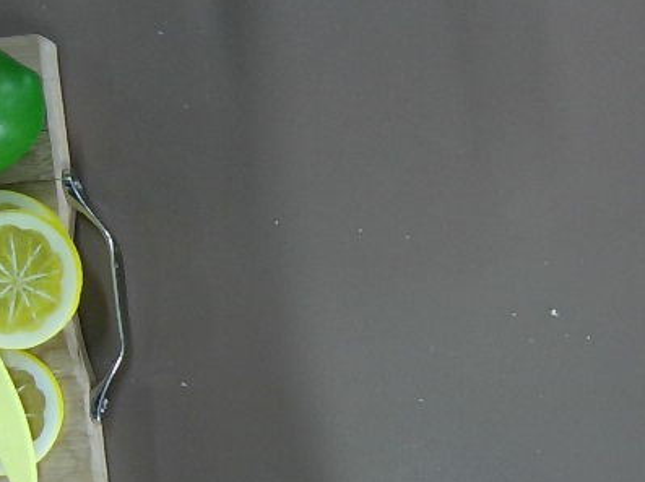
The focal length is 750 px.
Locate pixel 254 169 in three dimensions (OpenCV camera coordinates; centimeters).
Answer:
(-3.1, -3.3, 35.1)

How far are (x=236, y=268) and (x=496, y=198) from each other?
12.5 centimetres

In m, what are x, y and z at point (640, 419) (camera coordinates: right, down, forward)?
(0.149, 0.084, 0.342)

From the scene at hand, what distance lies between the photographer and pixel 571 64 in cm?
33.7

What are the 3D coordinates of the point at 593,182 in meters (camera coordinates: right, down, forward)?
(0.124, -0.027, 0.339)

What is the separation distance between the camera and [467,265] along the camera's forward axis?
0.346 metres

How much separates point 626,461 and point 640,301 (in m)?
0.076

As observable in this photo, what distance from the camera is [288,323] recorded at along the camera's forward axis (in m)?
0.354

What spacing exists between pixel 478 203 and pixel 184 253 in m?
0.139

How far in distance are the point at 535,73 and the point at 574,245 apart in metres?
0.081

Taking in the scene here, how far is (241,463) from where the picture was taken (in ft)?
1.178

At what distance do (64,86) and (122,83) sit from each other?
0.027 meters

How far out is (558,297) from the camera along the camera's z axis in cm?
34.3

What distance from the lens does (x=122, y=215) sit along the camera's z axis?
0.357 m

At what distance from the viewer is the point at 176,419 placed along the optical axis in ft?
1.183

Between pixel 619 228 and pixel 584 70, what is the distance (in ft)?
0.242

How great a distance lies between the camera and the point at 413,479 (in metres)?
0.353

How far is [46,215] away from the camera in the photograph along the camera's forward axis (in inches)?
13.21
